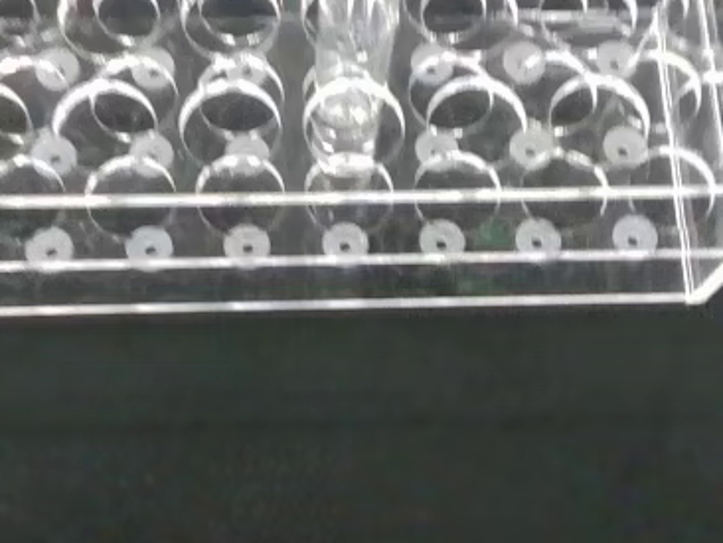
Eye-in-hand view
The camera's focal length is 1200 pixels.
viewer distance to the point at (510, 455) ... 11.2 in
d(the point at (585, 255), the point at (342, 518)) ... 3.4 in
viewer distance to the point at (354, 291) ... 11.6 in
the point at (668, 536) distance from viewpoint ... 11.0 in
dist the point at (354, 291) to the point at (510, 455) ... 2.1 in
